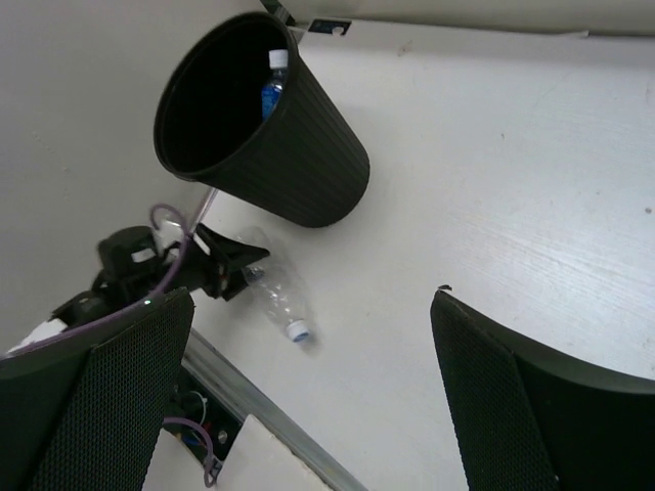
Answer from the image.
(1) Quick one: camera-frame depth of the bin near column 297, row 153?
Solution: The distance between the camera and the bin near column 297, row 153 comes out to 51.1 centimeters.
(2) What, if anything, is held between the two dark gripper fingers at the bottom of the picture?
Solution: Nothing is held between them; the gripper is open and empty.
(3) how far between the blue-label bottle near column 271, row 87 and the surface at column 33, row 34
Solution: The segment joining the blue-label bottle near column 271, row 87 and the surface at column 33, row 34 has a length of 38.9 centimeters.
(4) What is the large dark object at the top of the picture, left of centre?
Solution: It is a black ribbed bin tipped at an angle in the view.
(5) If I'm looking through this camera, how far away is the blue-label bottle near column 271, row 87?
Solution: The estimated depth of the blue-label bottle near column 271, row 87 from the camera is 54.9 centimeters.
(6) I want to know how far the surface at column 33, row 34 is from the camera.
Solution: The distance between the camera and the surface at column 33, row 34 comes out to 60.3 centimeters.
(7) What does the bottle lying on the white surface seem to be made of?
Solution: It seems to be made of clear plastic.
